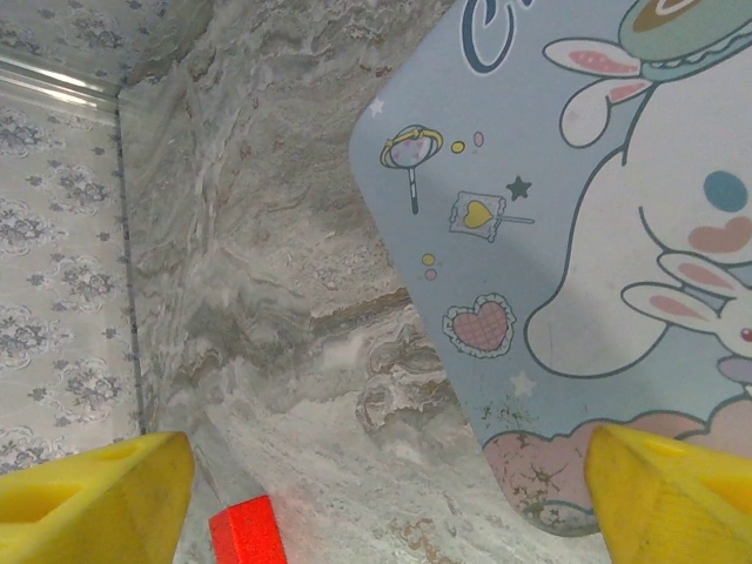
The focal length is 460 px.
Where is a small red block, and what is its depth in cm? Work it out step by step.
Pixel: (243, 531)
Edge pixels: (214, 544), (278, 528)
Apparent size = sqrt((278 - 214)**2 + (544 - 528)**2) = 66 px
Actual size ~ 3.9 cm
Distance from the camera = focal length * actual size / apparent size = 460 * 3.9 / 66 = 27.2 cm
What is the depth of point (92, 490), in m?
0.067
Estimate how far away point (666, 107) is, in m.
0.090
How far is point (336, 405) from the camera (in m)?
0.259
